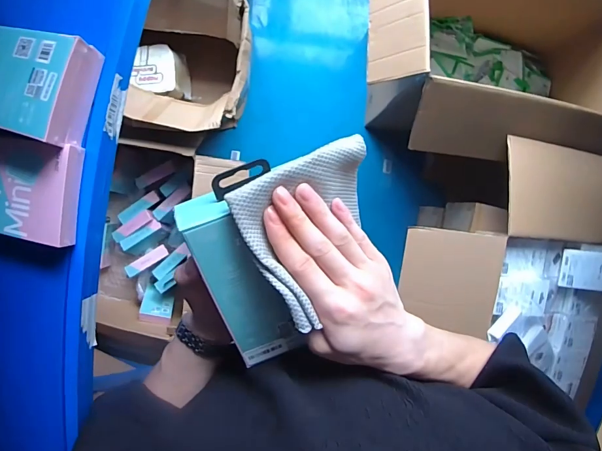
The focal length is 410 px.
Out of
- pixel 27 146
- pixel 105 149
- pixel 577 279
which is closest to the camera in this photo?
pixel 27 146

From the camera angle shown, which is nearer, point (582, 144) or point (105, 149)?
point (105, 149)

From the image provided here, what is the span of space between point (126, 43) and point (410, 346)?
1.492 feet

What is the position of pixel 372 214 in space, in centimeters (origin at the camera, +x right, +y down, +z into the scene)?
(27.9, -3.9, 158.1)

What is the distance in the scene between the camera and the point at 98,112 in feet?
1.348

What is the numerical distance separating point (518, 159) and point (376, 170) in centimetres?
66.2

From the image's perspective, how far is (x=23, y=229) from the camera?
1.216 ft

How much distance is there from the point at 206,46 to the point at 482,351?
50.79 inches

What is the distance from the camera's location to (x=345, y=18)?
145.5 cm

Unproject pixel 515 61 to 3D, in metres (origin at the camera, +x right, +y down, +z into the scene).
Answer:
(0.857, -0.599, 1.336)

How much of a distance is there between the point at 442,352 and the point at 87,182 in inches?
16.49

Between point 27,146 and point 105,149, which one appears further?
point 105,149

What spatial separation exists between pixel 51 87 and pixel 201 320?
0.274 metres

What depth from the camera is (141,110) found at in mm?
1182

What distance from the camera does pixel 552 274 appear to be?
0.948m

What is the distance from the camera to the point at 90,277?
0.446 metres

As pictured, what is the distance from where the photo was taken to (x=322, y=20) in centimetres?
144.0

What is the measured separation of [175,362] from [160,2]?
113.3 cm

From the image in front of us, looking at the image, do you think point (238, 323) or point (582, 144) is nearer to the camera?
point (238, 323)

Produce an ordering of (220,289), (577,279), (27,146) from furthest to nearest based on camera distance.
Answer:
(577,279), (27,146), (220,289)

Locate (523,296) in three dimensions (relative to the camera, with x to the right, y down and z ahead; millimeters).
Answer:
(566, 202, 918)

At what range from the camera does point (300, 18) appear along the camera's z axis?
144.0 cm

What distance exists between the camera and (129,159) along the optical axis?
1.352m
